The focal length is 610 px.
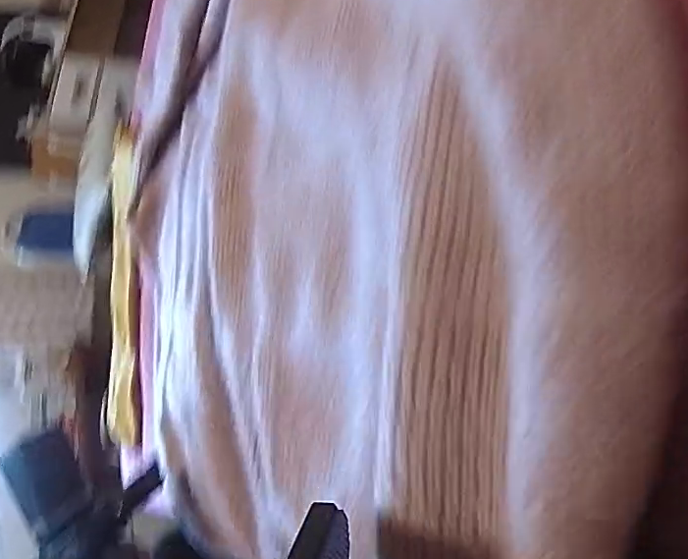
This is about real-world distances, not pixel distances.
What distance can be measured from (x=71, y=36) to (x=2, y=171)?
0.589m

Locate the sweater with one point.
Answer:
(422, 183)

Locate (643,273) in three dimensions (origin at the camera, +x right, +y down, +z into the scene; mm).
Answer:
(40, -2, 74)

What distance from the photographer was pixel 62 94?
1.946 metres

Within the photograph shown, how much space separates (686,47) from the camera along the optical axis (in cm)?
7.0

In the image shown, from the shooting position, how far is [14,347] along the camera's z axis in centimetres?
203.6

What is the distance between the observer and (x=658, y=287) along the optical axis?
0.240ft

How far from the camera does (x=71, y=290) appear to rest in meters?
2.132

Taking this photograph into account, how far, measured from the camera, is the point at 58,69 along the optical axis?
1.966 meters

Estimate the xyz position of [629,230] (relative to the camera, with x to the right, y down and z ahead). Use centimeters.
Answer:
(3.8, -0.7, 7.5)

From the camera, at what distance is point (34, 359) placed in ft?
6.752

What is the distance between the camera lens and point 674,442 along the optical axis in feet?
0.247
